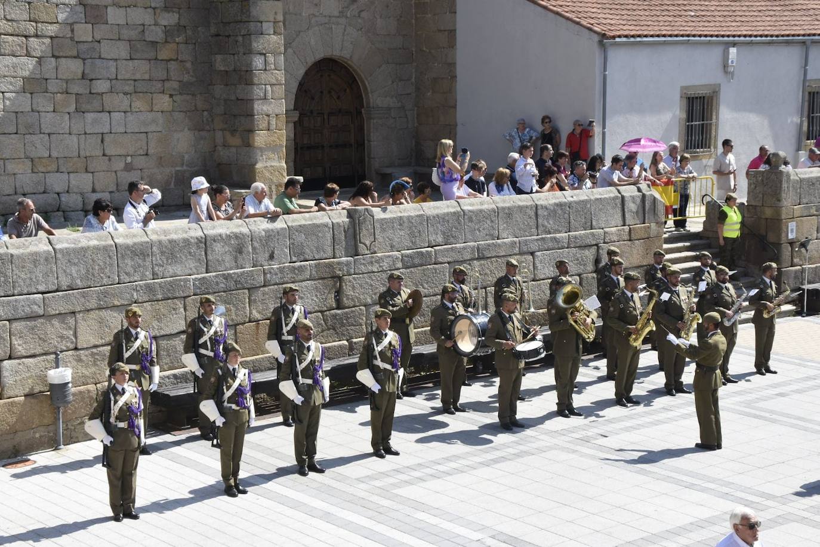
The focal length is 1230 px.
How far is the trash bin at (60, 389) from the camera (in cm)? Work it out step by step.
Opposite edges: (59, 367), (59, 407)
True size: about 40.2 cm
Apparent size = 407 - 367 = 40 px
Distance from the camera = focal length * true size / apparent size = 1230 * 40.2 / 40 = 1236.2 cm
